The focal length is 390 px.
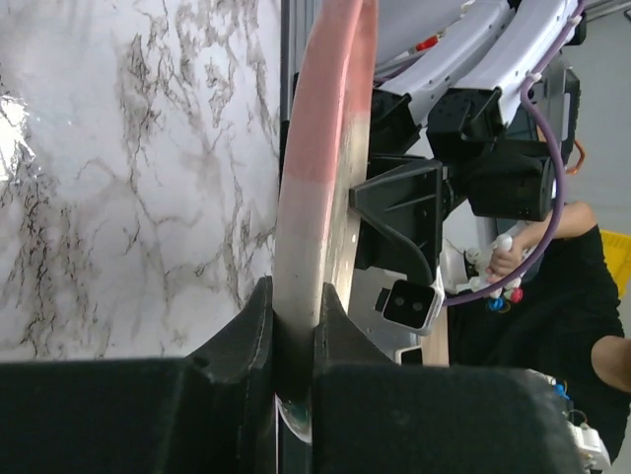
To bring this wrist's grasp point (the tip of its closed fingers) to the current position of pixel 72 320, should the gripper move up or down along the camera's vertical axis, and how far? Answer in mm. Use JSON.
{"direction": "down", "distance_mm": 31}

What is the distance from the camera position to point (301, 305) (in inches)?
3.89

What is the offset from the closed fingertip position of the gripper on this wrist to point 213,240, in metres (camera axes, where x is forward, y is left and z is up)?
(0.214, 0.092, 0.020)

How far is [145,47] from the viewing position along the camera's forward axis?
0.322 metres

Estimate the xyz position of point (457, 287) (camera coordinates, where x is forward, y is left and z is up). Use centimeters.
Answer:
(118.0, -42.8, -14.1)

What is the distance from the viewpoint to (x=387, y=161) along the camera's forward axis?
304 mm

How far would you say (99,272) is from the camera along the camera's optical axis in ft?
0.857

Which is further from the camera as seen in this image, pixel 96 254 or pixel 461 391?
pixel 96 254

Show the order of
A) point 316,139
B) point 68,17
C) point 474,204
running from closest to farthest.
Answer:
point 316,139 → point 68,17 → point 474,204

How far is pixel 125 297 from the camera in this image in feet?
0.906

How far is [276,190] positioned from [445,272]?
80.3 centimetres

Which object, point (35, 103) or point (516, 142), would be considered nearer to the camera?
point (35, 103)

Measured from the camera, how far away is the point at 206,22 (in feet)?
1.304

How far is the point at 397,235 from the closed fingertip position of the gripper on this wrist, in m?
0.145

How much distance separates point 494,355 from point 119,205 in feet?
3.854

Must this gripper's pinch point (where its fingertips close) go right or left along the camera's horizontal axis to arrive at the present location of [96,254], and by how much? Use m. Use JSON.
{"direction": "left", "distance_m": 0.145}

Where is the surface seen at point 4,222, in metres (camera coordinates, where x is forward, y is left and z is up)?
(0.216, 0.178, 0.011)

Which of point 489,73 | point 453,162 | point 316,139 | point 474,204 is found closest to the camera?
point 316,139

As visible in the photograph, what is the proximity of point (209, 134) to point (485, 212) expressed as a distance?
10.76 inches

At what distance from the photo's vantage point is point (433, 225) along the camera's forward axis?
0.297 metres

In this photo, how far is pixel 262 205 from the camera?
1.448ft

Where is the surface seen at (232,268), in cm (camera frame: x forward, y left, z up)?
(38.2, 8.5, -2.6)

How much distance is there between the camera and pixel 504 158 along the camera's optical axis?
0.347m

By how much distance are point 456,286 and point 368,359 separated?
3.851 ft

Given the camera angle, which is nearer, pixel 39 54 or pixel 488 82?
pixel 39 54

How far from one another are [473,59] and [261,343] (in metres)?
0.512

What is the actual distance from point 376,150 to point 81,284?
1.138 feet
